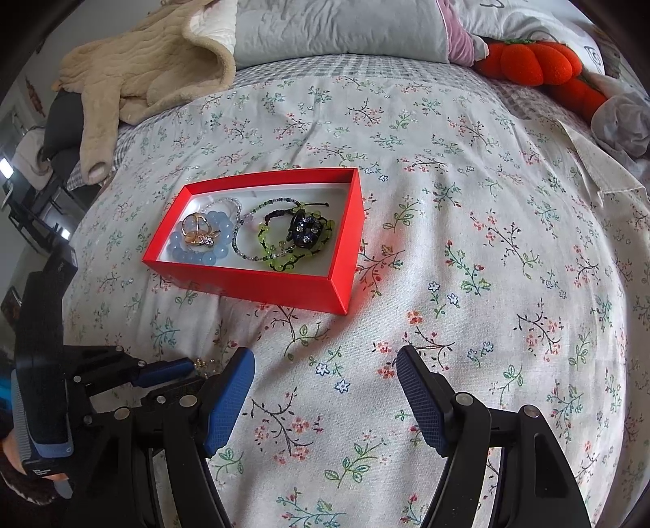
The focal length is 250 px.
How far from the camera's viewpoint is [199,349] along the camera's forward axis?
194 mm

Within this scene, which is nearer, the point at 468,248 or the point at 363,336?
the point at 363,336

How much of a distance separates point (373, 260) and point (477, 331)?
0.333ft

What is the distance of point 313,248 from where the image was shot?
16.3 cm

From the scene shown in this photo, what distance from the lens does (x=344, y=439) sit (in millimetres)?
143

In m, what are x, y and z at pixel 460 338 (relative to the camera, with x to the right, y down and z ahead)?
(0.100, 0.038, 0.164)

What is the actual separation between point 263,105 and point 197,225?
11.70 inches

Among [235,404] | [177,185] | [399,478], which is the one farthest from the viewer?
[177,185]

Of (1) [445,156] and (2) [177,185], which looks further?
(2) [177,185]

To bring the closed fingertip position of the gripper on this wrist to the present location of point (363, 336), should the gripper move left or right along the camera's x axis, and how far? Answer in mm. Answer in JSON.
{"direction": "right", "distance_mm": 25}

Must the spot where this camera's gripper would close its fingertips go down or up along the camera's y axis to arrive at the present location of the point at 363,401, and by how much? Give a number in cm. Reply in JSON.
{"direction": "down", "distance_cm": 4.1}

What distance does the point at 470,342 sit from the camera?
0.527 feet

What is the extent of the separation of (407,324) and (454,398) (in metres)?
0.105

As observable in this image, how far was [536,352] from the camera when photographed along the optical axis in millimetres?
141

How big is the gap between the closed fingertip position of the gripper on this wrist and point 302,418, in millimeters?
61

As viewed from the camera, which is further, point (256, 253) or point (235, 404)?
point (256, 253)

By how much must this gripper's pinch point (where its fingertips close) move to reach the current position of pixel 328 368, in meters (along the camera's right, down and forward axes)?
(0.000, 0.019, 0.035)

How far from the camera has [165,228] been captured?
20.1 centimetres

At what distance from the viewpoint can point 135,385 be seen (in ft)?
0.473

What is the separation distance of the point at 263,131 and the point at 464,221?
0.330m

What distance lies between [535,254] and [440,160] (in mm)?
149

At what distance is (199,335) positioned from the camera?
20.0 cm

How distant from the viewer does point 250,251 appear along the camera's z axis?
6.92 inches

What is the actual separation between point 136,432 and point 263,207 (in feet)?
0.592

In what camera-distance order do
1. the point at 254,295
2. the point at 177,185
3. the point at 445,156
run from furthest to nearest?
the point at 177,185, the point at 445,156, the point at 254,295

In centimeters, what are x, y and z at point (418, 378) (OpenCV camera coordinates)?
(3.6, 3.6, 8.7)

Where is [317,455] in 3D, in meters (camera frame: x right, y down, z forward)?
(-0.006, 0.111, 0.138)
